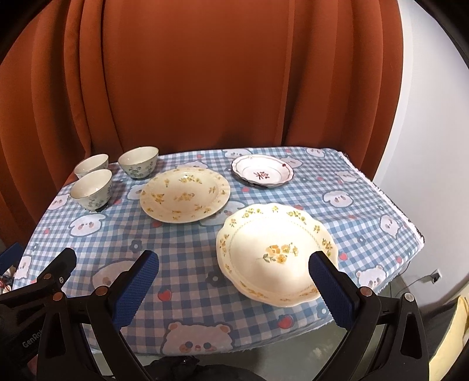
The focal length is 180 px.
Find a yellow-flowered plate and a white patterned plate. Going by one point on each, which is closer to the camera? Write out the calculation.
Yellow-flowered plate: pixel (184, 195), depth ≈ 42.6 cm
White patterned plate: pixel (261, 170), depth ≈ 53.8 cm
Compare the depths: 42.6 < 53.8
Closer: yellow-flowered plate
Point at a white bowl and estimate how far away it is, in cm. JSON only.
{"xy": [95, 181], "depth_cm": 37.9}
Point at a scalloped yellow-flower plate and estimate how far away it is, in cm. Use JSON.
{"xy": [266, 245], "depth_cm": 32.1}
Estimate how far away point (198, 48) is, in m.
0.390
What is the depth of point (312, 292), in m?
0.226
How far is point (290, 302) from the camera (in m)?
0.208
